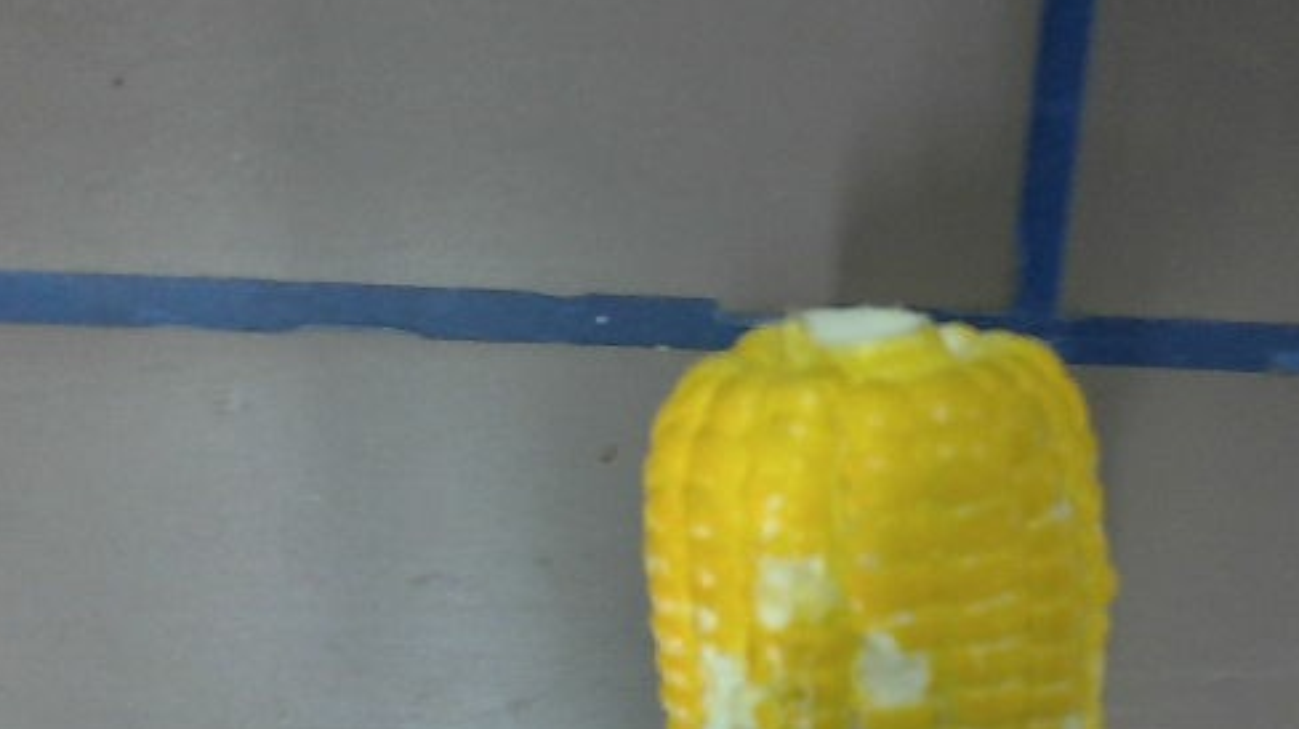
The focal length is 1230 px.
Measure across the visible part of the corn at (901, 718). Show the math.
Actual size ≈ 5.4 cm
Edges: (666, 718), (1100, 718)
Apparent size = 1100 - 666 = 434 px
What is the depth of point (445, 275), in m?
0.22
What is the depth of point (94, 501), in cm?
23.7
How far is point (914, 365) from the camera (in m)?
0.14
